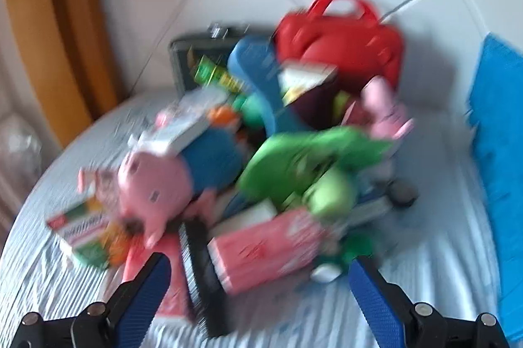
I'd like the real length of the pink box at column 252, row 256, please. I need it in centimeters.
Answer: Looks like 12.5 centimeters.
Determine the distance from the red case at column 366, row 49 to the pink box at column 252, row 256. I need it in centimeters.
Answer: Around 46.1 centimeters, point to point.
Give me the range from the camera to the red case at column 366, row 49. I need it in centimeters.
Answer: Close to 44.2 centimeters.
